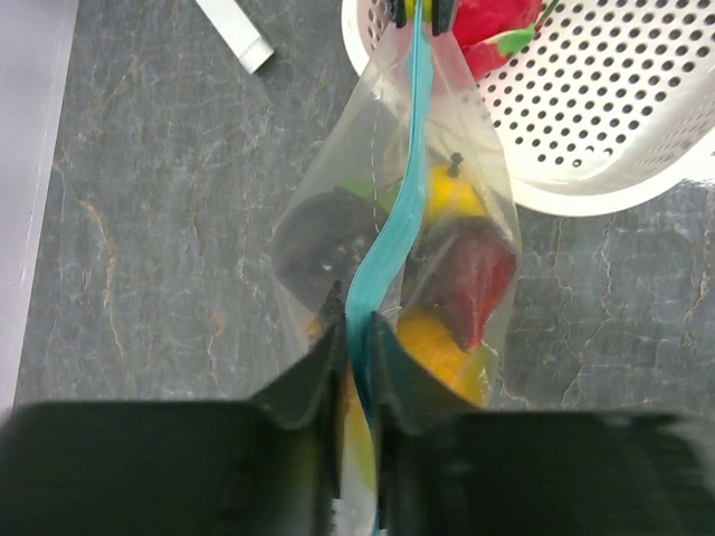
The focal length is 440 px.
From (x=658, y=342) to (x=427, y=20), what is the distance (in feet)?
0.915

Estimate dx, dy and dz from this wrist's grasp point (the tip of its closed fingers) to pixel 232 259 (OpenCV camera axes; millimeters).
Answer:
(-123, -28, 267)

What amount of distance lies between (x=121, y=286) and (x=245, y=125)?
21.9 centimetres

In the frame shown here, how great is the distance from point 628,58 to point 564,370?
0.225 m

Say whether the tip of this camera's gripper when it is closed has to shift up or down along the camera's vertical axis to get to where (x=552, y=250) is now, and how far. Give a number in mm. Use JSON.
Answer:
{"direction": "up", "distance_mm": 33}

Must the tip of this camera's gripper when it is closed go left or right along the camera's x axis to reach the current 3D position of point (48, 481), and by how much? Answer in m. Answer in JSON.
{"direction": "left", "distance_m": 0.020}

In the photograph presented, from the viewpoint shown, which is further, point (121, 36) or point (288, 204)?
point (121, 36)

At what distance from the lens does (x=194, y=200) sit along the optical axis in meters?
0.431

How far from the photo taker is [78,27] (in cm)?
48.4

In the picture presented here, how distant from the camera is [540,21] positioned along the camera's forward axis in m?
0.319

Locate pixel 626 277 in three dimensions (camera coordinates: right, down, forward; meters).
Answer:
(0.185, 0.006, 0.307)

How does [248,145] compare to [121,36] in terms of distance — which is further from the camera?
[121,36]

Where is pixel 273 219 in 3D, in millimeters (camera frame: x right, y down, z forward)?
(-83, -46, 402)

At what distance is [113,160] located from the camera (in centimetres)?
46.7

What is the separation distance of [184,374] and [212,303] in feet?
0.262

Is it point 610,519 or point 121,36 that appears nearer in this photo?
point 610,519

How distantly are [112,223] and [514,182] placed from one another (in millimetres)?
418

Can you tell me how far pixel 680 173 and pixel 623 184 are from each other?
3.0cm

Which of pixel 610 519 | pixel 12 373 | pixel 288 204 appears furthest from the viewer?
pixel 12 373

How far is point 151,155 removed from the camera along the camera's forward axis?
45.0 centimetres

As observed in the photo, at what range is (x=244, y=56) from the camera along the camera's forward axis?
14.98 inches

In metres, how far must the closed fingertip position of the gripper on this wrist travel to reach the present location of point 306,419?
0.084

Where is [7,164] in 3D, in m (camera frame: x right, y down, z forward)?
(-0.388, -0.114, 0.472)

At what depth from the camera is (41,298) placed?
1.653 feet

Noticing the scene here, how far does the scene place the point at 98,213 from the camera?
1.553 ft

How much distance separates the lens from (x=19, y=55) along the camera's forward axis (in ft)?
1.508

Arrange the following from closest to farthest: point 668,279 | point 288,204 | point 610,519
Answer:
point 610,519 → point 668,279 → point 288,204
